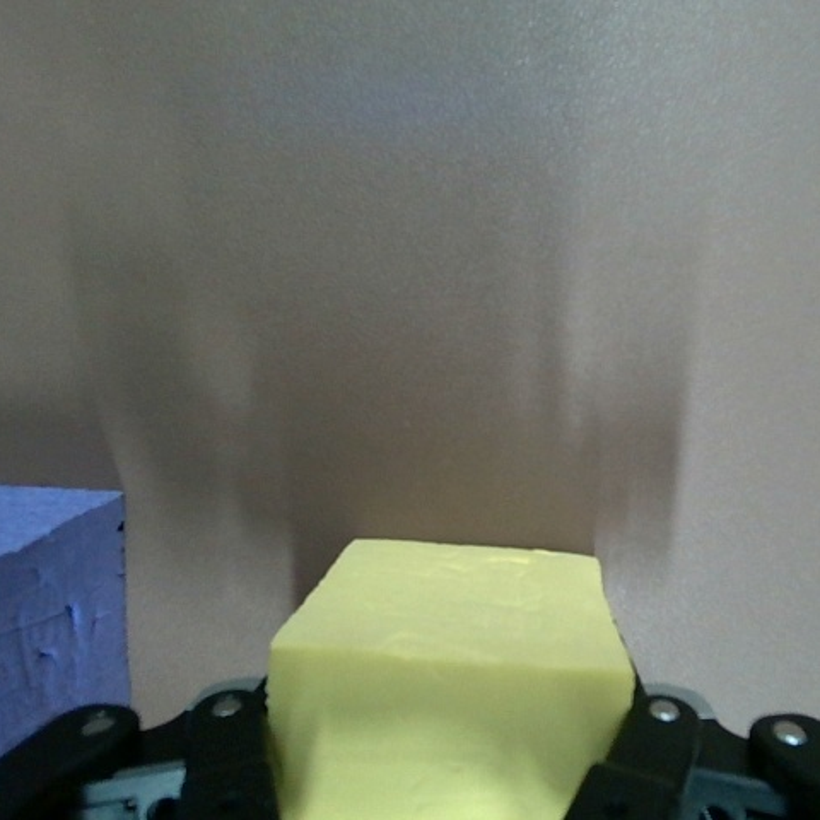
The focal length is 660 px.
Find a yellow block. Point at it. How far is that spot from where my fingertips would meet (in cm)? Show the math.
Where the fingertips would meet: pixel (464, 667), depth ≈ 16.4 cm
Yellow block: pixel (453, 682), depth ≈ 10.3 cm
Forward = object depth - fingertip depth = 10.3 - 16.4 = -6.1 cm
Right of the fingertips ≈ 0.2 cm
Down from the fingertips ≈ -2.1 cm
Straight-line distance = √(forward² + right² + down²) = √((-6.1)² + 0.2² + (-2.1)²) = 6.5 cm
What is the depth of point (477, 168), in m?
0.149
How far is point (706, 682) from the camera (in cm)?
17.1
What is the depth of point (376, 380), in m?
0.156
